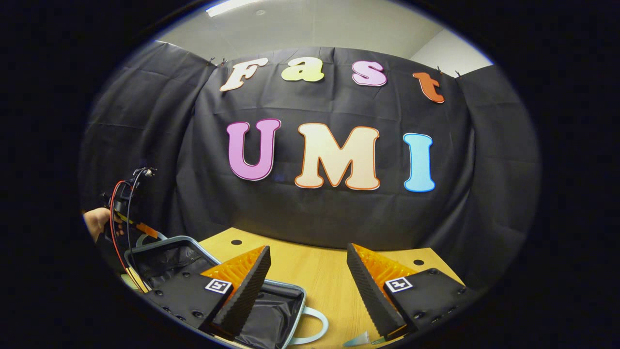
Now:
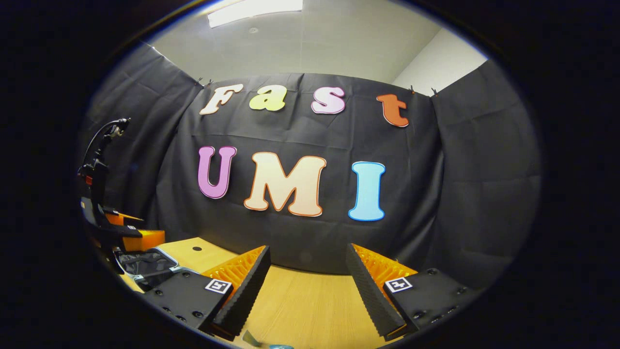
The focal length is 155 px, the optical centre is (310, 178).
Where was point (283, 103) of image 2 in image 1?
[321, 74]
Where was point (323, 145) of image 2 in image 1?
[373, 115]
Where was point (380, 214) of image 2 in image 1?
[432, 185]
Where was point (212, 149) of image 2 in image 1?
[246, 125]
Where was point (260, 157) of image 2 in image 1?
[308, 129]
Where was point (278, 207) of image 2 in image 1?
[334, 182]
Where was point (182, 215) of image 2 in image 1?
[212, 205]
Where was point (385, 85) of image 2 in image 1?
[416, 63]
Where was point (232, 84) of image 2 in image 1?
[253, 59]
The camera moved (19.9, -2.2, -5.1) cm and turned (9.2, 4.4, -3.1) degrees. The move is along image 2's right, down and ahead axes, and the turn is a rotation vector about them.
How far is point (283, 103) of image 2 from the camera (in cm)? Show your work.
Same point in image 1: (321, 74)
Lens distortion: too large to triangulate
Depth by eye ≈ 81.9 cm
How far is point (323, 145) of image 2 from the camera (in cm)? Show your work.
Same point in image 1: (373, 115)
Lens distortion: too large to triangulate
Depth by eye ≈ 76.2 cm
